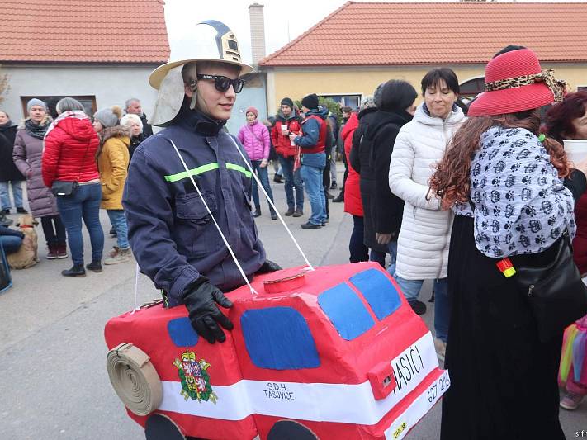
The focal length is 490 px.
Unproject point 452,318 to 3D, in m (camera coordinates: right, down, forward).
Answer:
(0.77, 0.48, 2.38)

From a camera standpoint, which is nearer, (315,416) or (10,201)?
(315,416)

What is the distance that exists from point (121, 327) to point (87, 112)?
51.6 feet

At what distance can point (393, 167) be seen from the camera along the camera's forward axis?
334 cm

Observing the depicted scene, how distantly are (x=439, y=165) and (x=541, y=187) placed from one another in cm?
46

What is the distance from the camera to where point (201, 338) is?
1850 millimetres

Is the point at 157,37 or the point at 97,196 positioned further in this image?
the point at 157,37

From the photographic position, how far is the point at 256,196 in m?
9.28

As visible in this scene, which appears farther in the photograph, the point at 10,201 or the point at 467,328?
the point at 10,201

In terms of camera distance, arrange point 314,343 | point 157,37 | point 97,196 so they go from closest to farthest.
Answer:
point 314,343, point 97,196, point 157,37

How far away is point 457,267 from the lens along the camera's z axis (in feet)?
7.50

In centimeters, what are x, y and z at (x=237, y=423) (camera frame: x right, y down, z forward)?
(-21, 76, 183)

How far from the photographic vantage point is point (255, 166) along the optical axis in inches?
351

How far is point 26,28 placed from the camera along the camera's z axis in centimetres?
1710

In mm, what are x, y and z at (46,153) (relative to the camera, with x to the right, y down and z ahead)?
(-2690, -729, 5421)

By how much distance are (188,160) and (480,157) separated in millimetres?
1208

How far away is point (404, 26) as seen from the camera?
19931 mm

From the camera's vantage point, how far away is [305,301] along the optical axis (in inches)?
62.7

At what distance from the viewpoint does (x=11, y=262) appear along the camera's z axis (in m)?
6.27

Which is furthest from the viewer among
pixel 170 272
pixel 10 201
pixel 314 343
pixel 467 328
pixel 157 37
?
pixel 157 37

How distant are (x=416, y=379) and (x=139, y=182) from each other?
51.2 inches

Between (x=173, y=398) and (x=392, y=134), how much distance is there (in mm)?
2459

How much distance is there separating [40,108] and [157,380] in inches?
216
